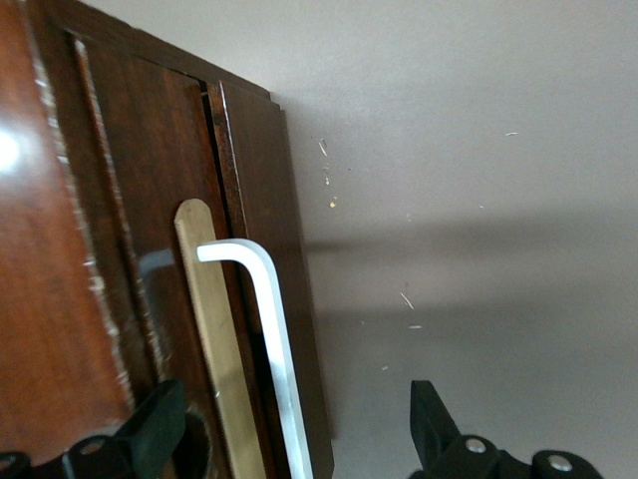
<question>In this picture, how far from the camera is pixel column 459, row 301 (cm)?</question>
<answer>approximately 31.2 centimeters</answer>
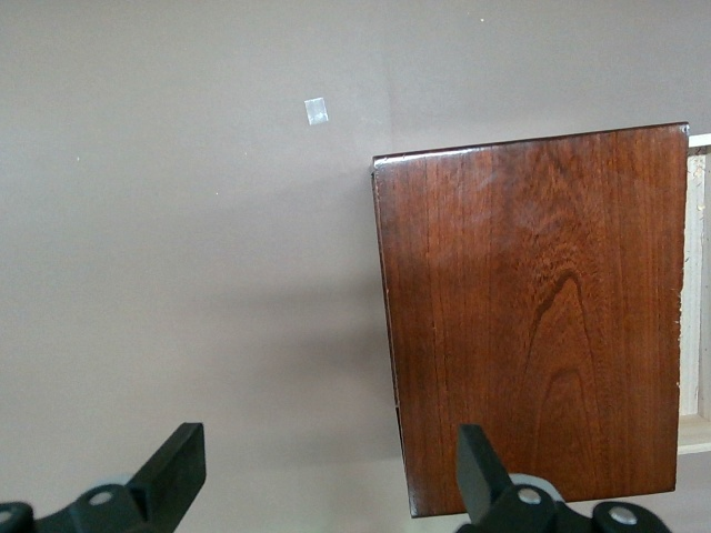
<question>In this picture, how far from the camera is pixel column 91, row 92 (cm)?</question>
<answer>approximately 53.6 centimeters</answer>
